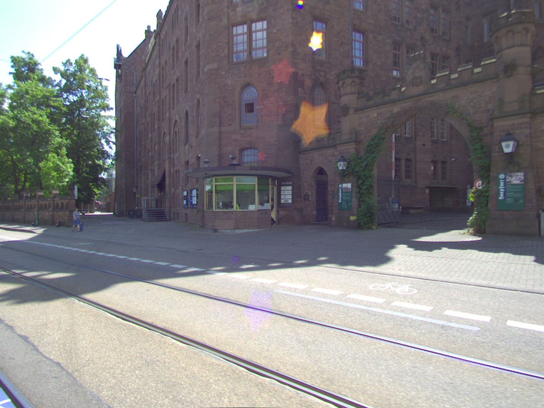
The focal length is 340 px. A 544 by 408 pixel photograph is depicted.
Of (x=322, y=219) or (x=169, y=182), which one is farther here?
(x=169, y=182)

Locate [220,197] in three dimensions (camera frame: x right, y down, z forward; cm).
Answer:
(-306, -38, 2001)

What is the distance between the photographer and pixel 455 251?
991cm

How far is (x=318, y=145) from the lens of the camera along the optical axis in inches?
726

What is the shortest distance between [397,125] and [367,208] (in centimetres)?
381

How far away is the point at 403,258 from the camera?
944cm

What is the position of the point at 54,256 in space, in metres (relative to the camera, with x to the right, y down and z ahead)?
(-7.12, 1.68, 10.61)

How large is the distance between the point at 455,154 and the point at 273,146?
15420 mm

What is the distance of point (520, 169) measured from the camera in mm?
12153

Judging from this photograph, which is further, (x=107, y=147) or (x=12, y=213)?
(x=107, y=147)

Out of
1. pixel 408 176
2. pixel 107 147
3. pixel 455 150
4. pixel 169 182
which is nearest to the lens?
pixel 408 176

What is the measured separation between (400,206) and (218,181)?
30.8ft

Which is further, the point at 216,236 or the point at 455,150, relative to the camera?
the point at 455,150

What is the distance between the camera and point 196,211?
75.3ft

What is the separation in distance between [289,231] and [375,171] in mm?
4888

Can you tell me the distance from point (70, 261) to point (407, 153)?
2214 centimetres

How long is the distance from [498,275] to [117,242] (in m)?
14.2

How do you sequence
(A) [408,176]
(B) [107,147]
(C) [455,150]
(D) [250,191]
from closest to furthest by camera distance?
(D) [250,191] → (A) [408,176] → (C) [455,150] → (B) [107,147]

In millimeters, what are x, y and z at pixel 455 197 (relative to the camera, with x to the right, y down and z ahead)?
(13780, -494, 26807)

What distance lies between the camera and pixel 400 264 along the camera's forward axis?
8816mm

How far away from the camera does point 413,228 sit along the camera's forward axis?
15092mm

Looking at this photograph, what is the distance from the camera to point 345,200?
16.7 metres

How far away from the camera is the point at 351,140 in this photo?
54.3 feet
